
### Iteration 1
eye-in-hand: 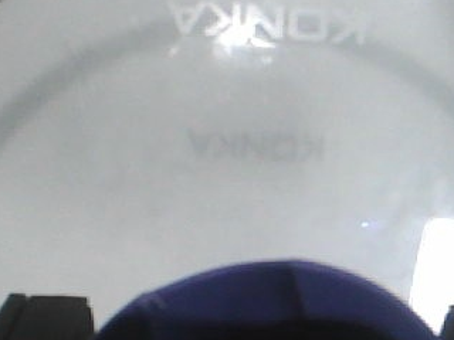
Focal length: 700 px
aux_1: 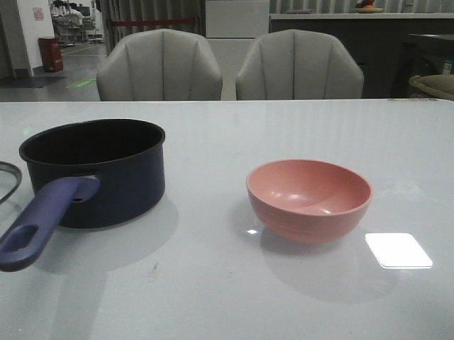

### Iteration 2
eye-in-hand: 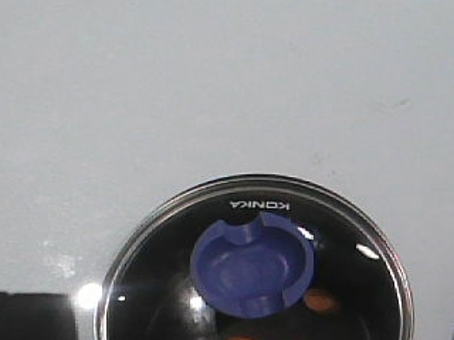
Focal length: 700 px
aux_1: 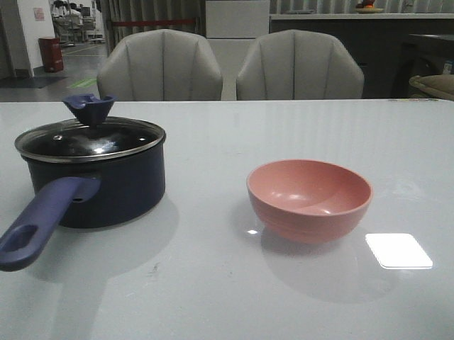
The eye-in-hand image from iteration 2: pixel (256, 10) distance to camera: 63.2 cm
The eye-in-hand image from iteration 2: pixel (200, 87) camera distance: 58.5 cm
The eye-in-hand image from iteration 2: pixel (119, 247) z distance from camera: 50.3 cm
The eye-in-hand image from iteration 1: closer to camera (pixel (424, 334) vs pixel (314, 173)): Pixel (424, 334)
